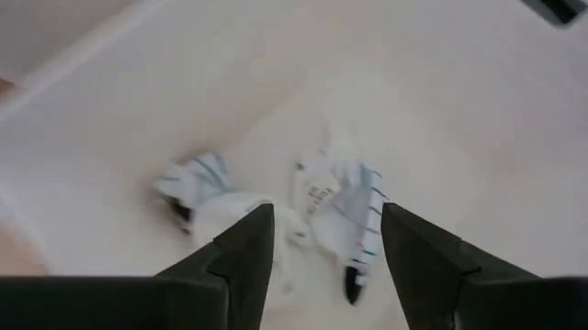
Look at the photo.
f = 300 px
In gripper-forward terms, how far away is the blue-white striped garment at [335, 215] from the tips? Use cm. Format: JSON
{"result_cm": 20.0}
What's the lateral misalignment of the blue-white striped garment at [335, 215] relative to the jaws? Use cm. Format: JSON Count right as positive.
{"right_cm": 3.0}
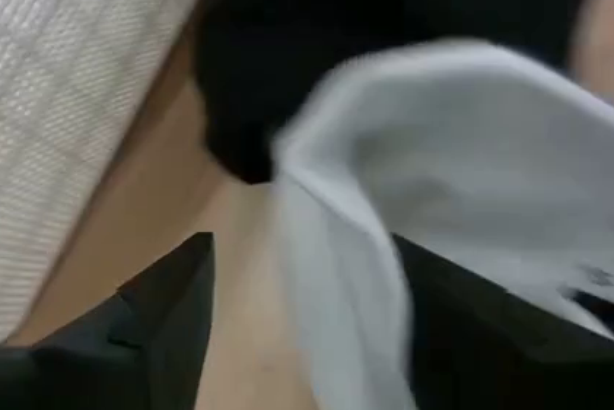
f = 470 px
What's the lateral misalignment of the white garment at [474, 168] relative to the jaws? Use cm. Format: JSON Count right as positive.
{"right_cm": 4.1}
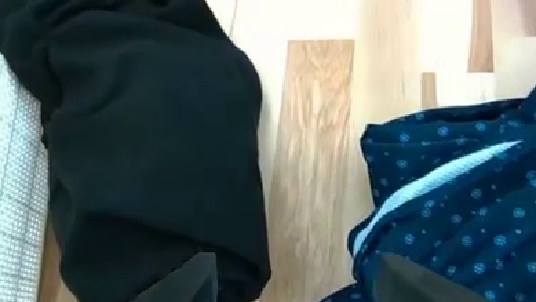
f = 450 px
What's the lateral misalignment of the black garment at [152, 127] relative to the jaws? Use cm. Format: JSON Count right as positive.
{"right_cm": -6.1}
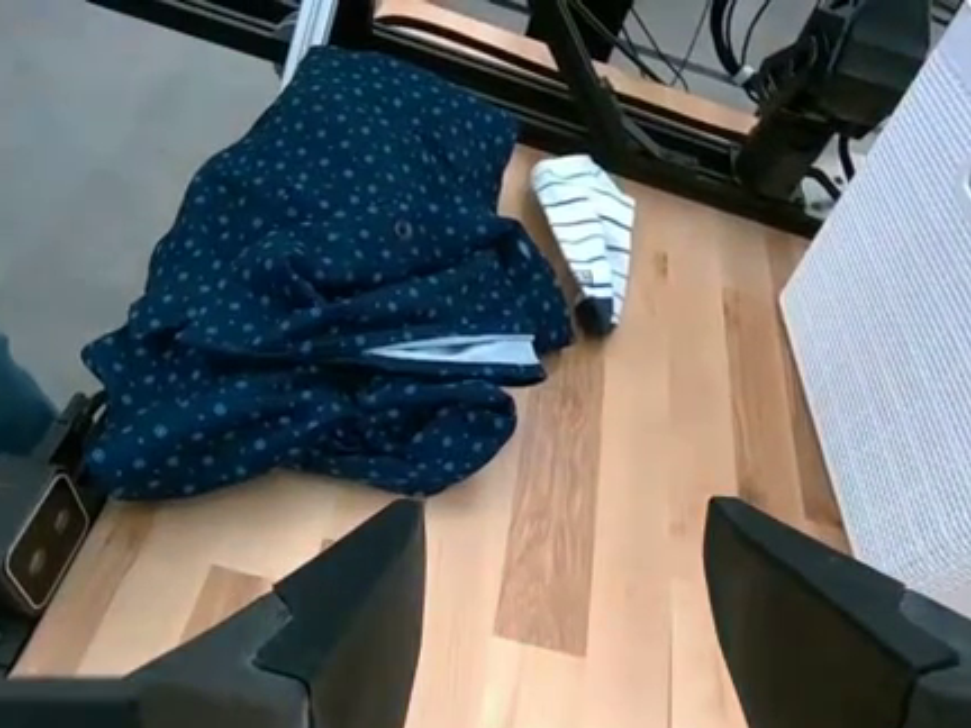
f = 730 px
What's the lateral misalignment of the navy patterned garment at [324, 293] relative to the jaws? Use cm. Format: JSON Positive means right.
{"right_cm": -9.5}
